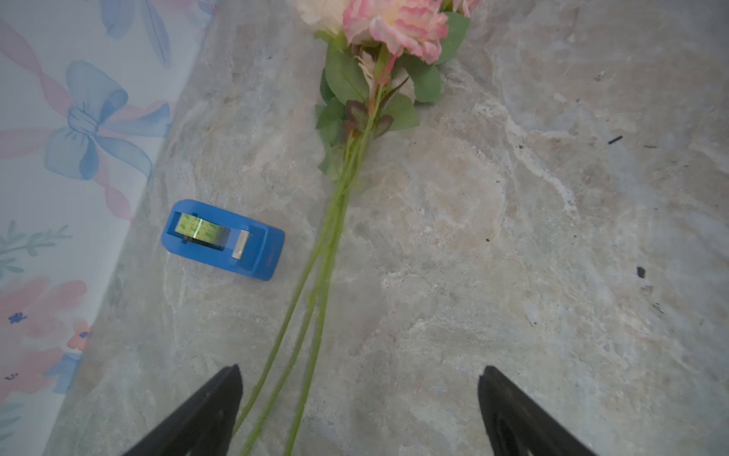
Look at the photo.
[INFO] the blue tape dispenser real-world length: 4.8 in
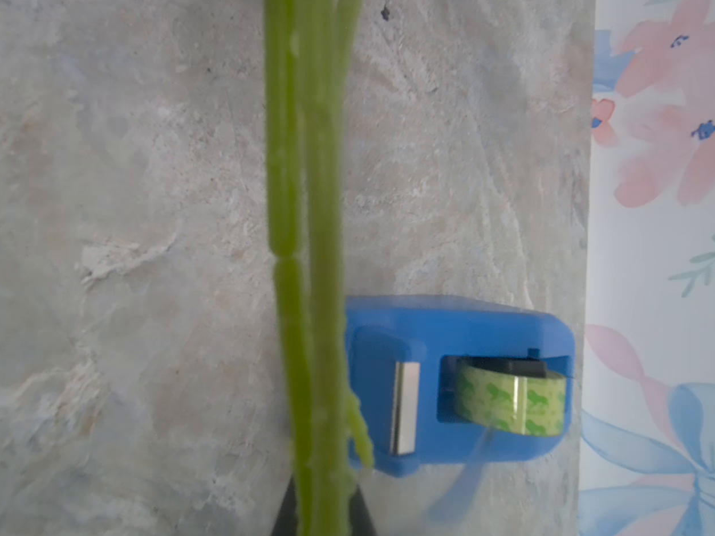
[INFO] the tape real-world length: 1.5 in
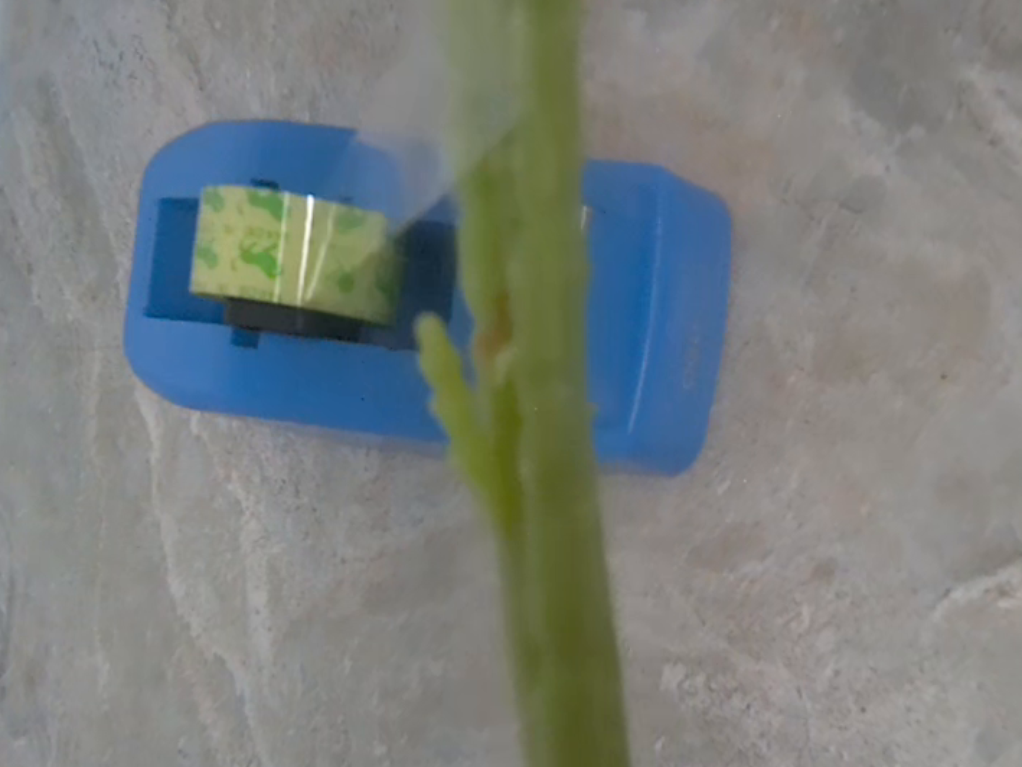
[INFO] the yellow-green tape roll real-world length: 1.4 in
